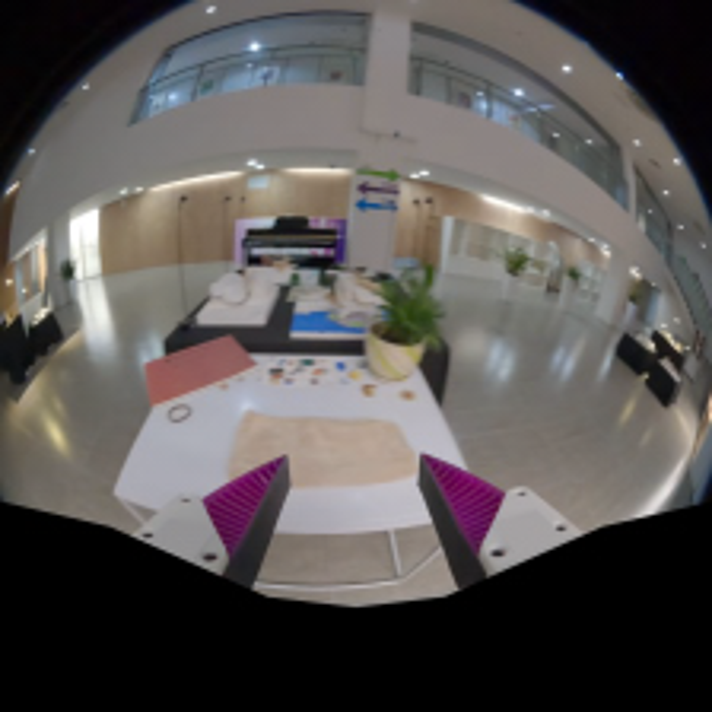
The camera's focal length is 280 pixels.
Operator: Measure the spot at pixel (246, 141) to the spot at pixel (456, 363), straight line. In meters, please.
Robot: Just about 3.732 m.
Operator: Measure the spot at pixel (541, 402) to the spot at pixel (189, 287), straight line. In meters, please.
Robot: Just about 5.169 m.
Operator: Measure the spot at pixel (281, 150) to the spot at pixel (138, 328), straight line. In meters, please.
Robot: Just about 2.997 m.
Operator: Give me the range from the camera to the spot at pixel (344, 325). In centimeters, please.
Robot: Around 115.5 cm.
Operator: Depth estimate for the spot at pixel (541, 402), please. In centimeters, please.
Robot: 216.4 cm from the camera.
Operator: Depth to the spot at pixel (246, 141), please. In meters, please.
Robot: 2.553 m, roughly.
